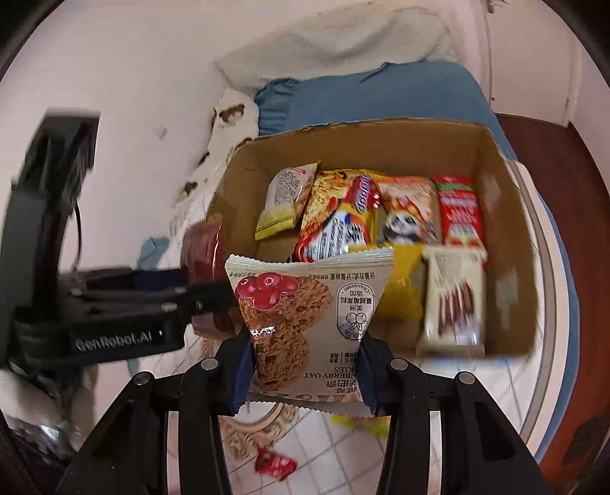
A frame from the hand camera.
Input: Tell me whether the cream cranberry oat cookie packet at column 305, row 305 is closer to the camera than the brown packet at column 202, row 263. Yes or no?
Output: yes
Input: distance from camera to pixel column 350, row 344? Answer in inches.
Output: The camera is 3.5 inches from pixel column 350, row 344.
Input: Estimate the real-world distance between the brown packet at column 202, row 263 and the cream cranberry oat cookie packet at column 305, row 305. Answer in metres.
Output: Around 0.101 metres, point to point.
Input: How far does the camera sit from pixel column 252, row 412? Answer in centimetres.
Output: It's roughly 29.7 centimetres from the lens.
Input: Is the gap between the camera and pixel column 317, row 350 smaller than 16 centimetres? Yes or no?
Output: yes
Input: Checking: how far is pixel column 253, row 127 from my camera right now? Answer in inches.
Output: Close to 46.5 inches.
